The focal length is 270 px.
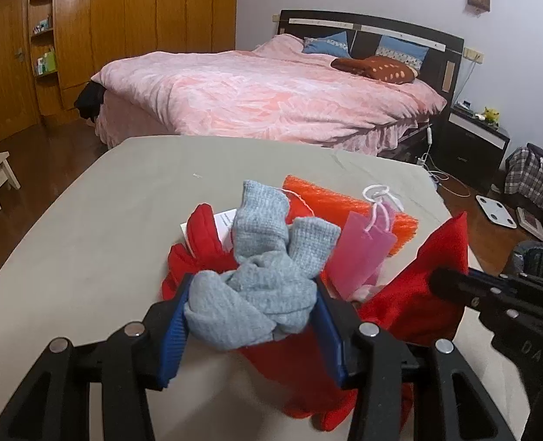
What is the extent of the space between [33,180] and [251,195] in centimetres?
196.5

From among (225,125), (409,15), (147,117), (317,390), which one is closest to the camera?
(317,390)

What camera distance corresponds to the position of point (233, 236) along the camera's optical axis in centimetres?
11.5

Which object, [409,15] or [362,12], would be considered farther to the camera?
[362,12]

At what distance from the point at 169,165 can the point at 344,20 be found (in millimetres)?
2528

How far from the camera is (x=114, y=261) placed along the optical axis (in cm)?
22.4

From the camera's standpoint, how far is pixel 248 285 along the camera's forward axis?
94mm

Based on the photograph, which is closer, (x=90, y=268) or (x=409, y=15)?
(x=90, y=268)

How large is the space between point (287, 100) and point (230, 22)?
323.7 cm

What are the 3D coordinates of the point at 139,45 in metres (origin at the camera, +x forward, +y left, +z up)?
(2.240, 1.436, 1.962)

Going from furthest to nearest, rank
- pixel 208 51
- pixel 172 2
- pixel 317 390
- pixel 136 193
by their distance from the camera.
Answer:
pixel 208 51
pixel 172 2
pixel 136 193
pixel 317 390

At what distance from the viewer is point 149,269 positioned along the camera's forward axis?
0.224 meters

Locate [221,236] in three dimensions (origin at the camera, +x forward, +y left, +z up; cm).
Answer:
(21.9, 4.1, -1.3)

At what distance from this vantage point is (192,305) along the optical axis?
0.290 feet

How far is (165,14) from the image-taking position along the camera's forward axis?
7.209 ft

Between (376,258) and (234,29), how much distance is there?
152.30 inches

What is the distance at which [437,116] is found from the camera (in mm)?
1512

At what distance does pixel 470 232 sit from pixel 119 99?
184.4 centimetres

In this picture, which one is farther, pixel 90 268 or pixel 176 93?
pixel 176 93

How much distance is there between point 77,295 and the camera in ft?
0.616

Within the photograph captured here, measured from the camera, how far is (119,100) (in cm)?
96.7

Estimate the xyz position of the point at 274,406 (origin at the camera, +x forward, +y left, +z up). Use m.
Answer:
(0.144, -0.004, -0.122)

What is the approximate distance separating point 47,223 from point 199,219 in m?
0.233
